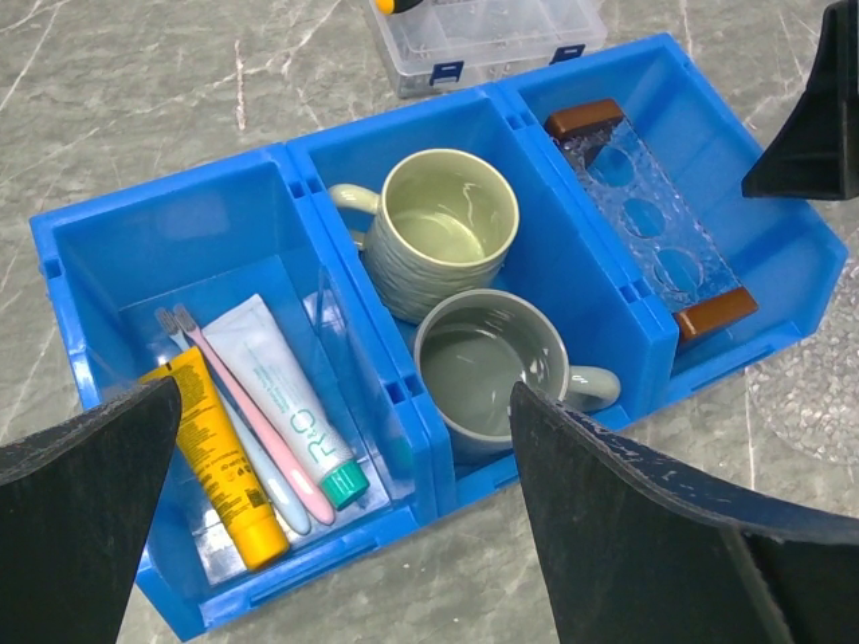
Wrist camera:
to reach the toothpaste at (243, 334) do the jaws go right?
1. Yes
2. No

2

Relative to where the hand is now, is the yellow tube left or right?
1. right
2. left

2

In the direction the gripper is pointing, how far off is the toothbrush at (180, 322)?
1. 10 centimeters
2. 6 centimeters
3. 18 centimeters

3

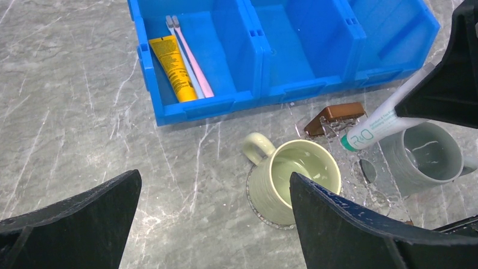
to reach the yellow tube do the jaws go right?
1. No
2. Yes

1

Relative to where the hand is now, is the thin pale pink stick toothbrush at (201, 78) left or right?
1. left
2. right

1

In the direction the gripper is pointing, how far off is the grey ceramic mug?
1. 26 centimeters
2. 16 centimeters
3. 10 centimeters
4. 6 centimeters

2

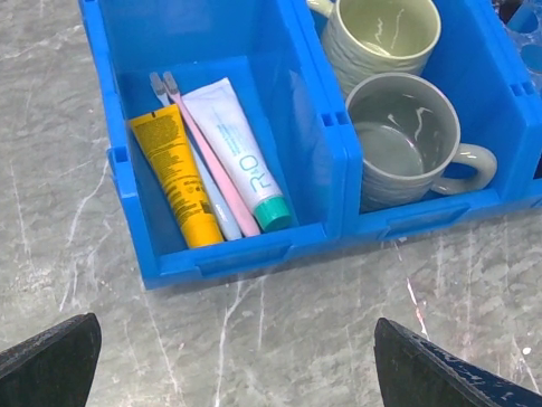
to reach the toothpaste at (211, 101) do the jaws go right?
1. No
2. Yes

1

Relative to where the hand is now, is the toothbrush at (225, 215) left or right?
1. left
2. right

1

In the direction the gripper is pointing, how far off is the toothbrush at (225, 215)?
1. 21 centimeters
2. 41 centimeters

1

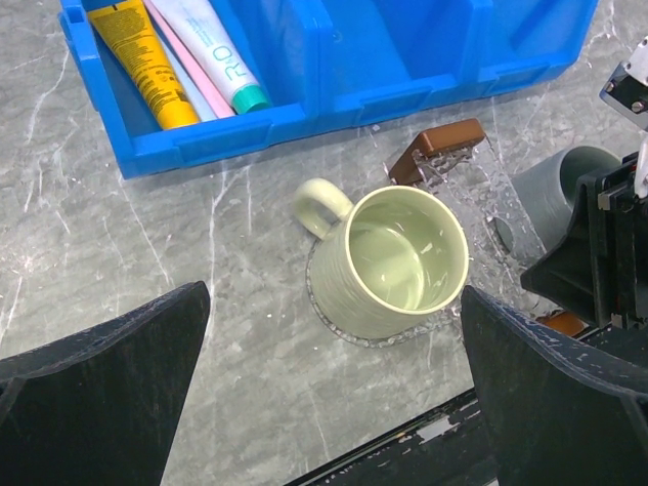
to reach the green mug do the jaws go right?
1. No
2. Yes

2

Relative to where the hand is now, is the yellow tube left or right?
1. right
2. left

2

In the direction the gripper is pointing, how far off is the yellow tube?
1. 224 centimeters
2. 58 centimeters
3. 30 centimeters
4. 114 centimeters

3

